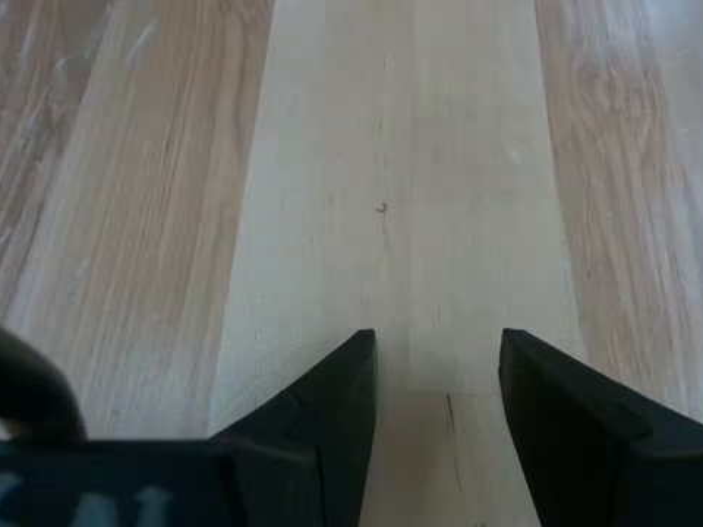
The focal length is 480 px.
Q1. How far does point 344,120 lie from the point of view of this shot, in cm? Number only.
A1. 14.3

Q2. For point 500,448 and point 649,211, whose distance to the camera is larger?
A2. point 649,211

Q3. From point 500,448, how far is point 344,120, in cm? Number only.
A3. 10.1

Q4. How far apart are point 675,212 and point 82,179 in real space, point to point, in cm? Number only.
A4. 17.2

